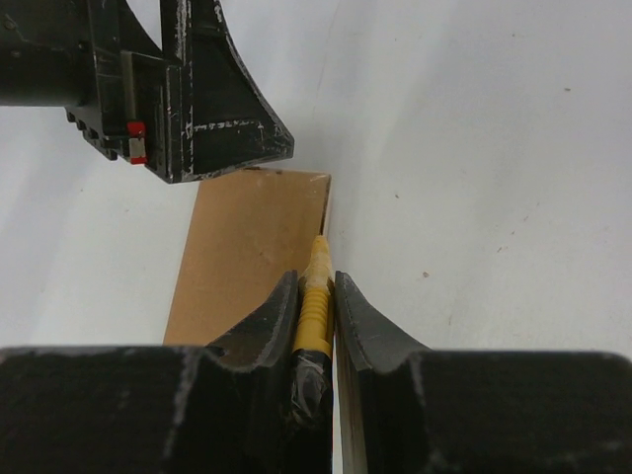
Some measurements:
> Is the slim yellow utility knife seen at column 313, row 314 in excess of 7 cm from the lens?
yep
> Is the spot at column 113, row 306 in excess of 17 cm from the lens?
yep
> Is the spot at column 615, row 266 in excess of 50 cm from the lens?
nope
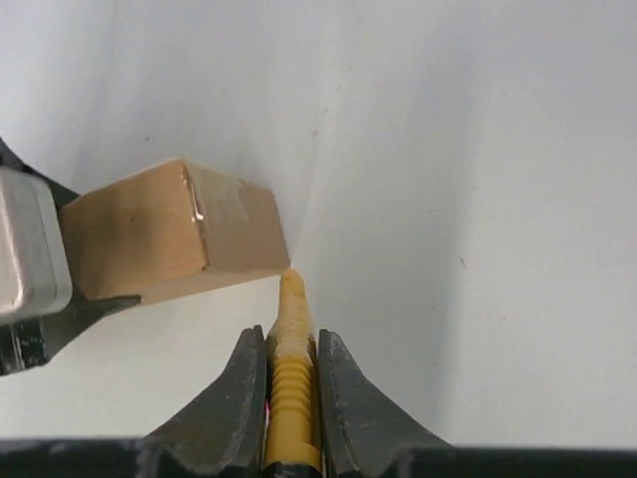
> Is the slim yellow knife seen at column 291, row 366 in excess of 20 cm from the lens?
nope
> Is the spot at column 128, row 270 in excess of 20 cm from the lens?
yep
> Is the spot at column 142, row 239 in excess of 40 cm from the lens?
nope
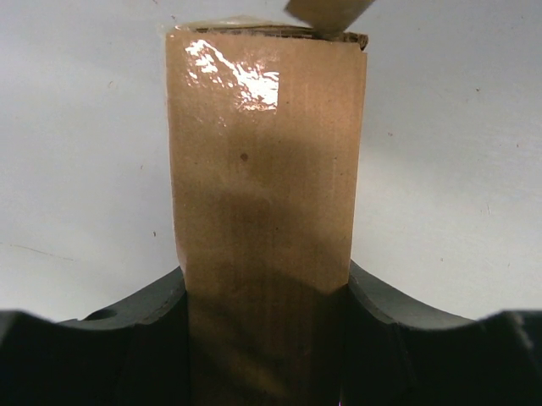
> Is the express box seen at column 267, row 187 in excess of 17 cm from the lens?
nope
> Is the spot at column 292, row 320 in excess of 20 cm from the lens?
nope
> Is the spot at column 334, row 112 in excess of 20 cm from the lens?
nope
